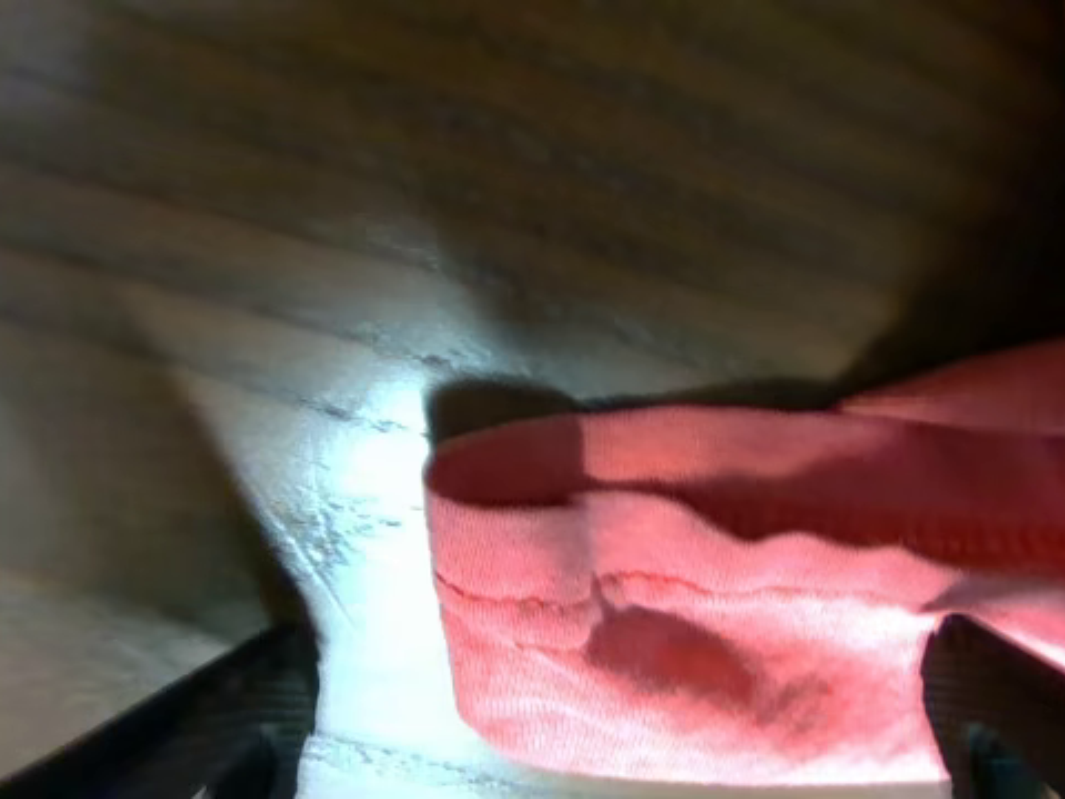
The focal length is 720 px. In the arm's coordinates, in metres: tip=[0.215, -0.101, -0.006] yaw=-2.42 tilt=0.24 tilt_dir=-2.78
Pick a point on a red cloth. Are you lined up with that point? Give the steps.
Red cloth: at (706, 562)
Spot straight below the gripper: (612, 655)
Gap right in the picture ~ 0.012 m
Gap up in the picture ~ 0.015 m
Picture right, in the arm's axes = (cos(yaw), sin(yaw)) = (cos(-2.42), sin(-2.42)) = (-0.751, -0.661)
Picture up, in the arm's axes = (-sin(yaw), cos(yaw)) = (0.661, -0.751)
Move = gap right * picture right + gap up * picture up = 0.012 * (-0.751, -0.661) + 0.015 * (0.661, -0.751) = (0.001, -0.019) m
New position = tip + move = (0.215, -0.101) + (0.001, -0.019) = (0.216, -0.120) m
Distance to move = sqrt(0.001**2 + (-0.019)**2) = 0.019 m
Lined up (within 0.02 m)? 0.019 < 0.02, so yes
